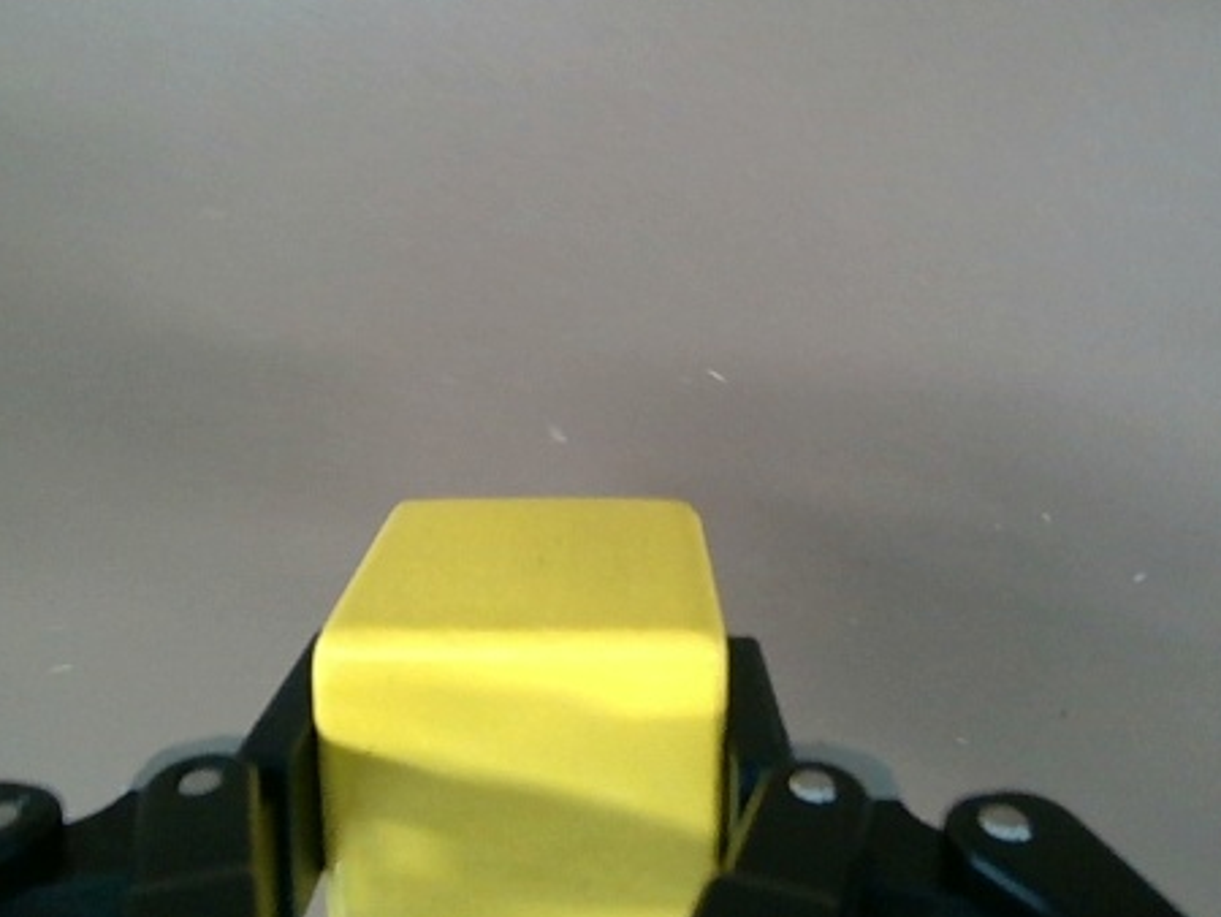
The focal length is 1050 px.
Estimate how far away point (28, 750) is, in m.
0.368
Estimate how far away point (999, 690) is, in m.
0.342
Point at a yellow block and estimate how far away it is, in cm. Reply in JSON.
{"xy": [516, 652], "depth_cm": 12.5}
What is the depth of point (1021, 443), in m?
0.327
